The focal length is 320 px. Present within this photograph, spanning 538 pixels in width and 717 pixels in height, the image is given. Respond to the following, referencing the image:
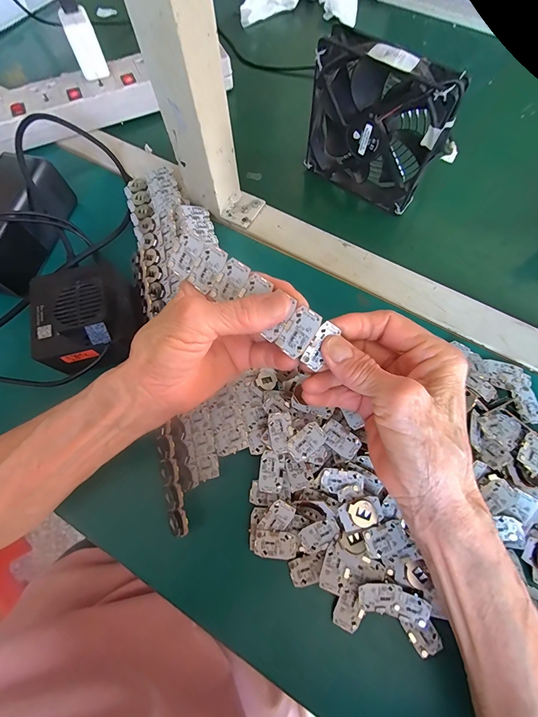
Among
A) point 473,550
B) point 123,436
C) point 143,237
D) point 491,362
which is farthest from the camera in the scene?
point 143,237

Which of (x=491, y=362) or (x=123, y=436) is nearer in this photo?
(x=123, y=436)

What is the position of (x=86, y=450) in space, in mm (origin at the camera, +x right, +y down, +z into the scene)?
(-120, 60, 210)

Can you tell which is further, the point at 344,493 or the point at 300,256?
the point at 300,256

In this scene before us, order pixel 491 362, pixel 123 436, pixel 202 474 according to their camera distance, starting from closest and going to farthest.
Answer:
1. pixel 123 436
2. pixel 202 474
3. pixel 491 362

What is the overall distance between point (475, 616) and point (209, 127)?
0.36m

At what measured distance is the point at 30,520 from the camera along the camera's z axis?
0.753 feet

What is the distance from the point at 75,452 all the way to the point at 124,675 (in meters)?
0.18

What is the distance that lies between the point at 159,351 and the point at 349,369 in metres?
0.11

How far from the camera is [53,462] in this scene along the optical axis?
0.21 m

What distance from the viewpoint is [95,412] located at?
0.663 feet

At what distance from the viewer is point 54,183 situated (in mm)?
316

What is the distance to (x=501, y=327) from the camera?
0.947 feet

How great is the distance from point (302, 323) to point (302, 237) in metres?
0.17

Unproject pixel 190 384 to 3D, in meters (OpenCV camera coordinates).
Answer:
(-0.050, 0.016, 0.204)

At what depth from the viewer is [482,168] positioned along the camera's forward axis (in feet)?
1.19

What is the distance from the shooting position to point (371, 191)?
34.6 centimetres

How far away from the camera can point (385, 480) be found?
188 millimetres

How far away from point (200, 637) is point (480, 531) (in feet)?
0.92

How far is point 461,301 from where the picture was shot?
0.30 meters

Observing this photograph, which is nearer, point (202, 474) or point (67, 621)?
point (202, 474)

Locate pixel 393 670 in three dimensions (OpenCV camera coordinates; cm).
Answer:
(9.6, 24.1, 24.7)

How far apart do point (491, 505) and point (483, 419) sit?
6.1 cm
